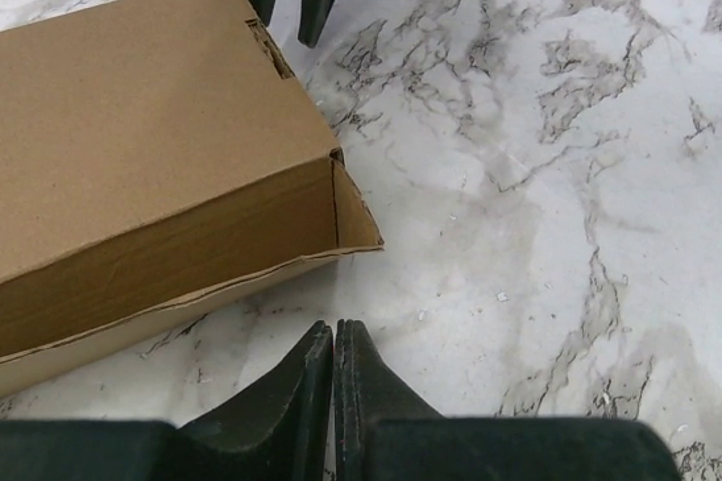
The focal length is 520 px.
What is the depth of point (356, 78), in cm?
22.5
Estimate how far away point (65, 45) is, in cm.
15.6
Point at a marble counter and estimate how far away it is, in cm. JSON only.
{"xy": [621, 208], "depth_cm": 19.2}
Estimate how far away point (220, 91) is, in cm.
14.6
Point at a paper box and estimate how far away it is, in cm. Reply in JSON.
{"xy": [106, 168], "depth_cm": 13.3}
